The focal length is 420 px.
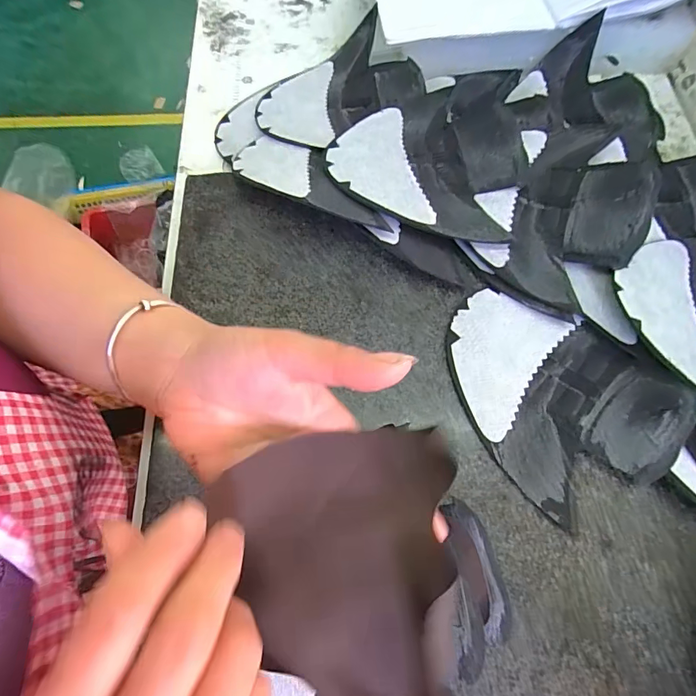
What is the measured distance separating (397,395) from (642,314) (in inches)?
7.48

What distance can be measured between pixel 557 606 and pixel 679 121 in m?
0.488

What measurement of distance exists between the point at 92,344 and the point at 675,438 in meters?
0.382

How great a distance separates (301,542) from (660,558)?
242mm

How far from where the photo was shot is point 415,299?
349mm

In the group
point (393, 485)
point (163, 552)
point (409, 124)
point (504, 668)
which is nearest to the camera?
point (163, 552)

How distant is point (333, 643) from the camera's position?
0.631ft

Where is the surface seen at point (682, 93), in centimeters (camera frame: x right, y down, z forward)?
(35.0, -26.7, 48.1)

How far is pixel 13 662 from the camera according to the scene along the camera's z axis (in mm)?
169

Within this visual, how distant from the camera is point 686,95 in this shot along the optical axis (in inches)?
18.79

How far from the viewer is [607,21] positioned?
17.31 inches

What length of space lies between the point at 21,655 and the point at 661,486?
384 millimetres

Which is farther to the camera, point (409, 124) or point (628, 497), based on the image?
point (409, 124)

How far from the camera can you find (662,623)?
0.872 ft

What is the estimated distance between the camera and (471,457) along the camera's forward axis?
30.1 centimetres

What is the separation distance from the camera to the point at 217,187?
0.389 metres

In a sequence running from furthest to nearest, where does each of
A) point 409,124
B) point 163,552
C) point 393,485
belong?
point 409,124
point 393,485
point 163,552

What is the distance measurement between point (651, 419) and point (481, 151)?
9.99 inches

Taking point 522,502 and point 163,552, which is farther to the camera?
point 522,502

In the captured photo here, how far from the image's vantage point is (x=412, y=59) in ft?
1.454

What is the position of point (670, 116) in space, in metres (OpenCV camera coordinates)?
(0.333, -0.239, 0.472)

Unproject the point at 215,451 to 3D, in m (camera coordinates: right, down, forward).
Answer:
(-0.071, 0.055, 0.215)
